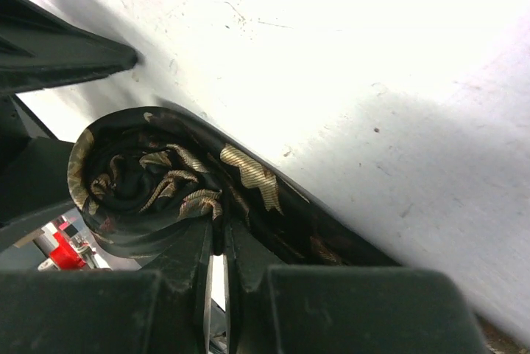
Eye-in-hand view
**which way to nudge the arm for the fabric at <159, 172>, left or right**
Left

